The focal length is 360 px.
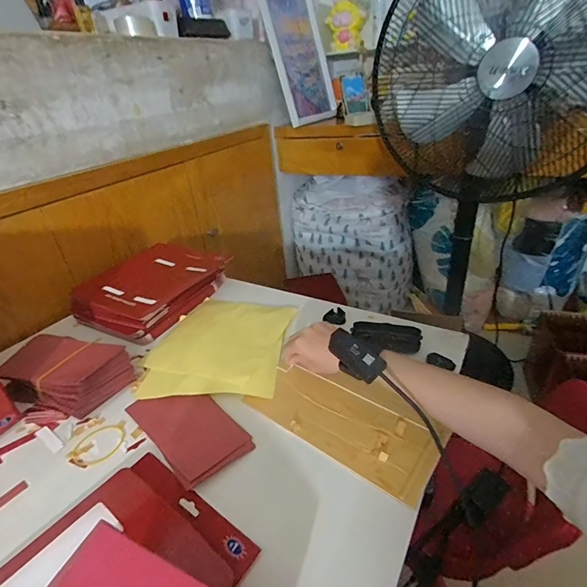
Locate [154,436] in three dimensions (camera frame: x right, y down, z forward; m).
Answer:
(-0.184, 0.189, 0.480)

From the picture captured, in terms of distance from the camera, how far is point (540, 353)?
1167 mm

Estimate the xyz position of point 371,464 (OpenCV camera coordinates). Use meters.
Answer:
(0.091, 0.199, 0.423)

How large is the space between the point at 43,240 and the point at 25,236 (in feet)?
0.108

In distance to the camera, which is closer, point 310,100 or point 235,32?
point 235,32

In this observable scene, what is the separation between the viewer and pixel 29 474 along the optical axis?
0.450m

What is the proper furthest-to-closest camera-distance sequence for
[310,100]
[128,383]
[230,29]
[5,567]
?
1. [310,100]
2. [230,29]
3. [128,383]
4. [5,567]

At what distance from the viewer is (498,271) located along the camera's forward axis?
138.2 centimetres

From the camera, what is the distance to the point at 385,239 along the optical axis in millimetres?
1403

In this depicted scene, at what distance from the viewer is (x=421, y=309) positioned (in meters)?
1.566

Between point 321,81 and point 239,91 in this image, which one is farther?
point 321,81

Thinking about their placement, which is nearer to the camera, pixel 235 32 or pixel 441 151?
pixel 441 151

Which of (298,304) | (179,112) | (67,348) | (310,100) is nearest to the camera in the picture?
(67,348)

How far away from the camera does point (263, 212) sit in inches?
57.17

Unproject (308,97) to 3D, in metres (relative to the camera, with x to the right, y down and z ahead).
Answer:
(0.058, -0.752, 1.396)

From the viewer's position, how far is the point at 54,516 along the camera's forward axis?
405 millimetres

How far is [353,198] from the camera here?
4.624 ft

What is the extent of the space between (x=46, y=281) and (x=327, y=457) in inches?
25.73

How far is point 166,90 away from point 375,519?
1016 mm

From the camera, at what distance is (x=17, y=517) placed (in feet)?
1.333

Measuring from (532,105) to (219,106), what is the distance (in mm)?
847

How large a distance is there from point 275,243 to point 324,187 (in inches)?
11.86

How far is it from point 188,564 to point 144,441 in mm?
182
